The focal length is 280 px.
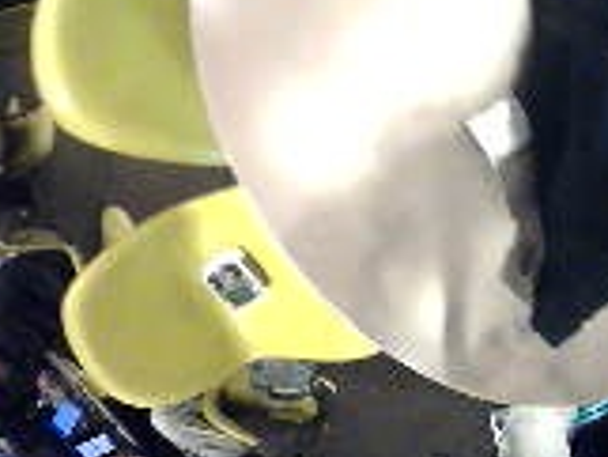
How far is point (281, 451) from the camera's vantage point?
101.8 centimetres

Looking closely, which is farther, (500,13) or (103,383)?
(103,383)

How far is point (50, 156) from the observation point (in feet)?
6.005

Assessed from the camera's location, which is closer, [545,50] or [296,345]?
[545,50]

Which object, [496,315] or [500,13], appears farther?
[496,315]

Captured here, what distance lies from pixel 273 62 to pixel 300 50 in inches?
1.05

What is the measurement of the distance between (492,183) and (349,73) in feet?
0.477

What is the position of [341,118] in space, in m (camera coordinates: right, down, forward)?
(0.031, -0.091, 0.222)

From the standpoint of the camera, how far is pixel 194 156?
0.402 meters

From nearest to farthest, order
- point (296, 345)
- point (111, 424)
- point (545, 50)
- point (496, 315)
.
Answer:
1. point (545, 50)
2. point (496, 315)
3. point (296, 345)
4. point (111, 424)

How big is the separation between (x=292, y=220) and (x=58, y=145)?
2510mm

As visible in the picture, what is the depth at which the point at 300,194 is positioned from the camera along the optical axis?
25.8 cm

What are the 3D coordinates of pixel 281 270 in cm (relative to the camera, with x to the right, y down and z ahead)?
(-5.6, 10.4, 69.6)

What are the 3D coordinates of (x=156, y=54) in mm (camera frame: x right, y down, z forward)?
(-223, -255, 345)

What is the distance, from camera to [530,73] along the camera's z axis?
15.4cm

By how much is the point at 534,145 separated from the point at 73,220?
268.4 cm

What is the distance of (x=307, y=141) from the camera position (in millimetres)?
239

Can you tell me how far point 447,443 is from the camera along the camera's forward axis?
1250 mm

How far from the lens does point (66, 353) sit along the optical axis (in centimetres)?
119.0

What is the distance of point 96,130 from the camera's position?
0.304 m

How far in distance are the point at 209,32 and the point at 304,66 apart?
0.371ft

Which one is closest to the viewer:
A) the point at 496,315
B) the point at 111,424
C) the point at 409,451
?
the point at 496,315

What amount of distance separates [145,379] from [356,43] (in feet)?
2.502
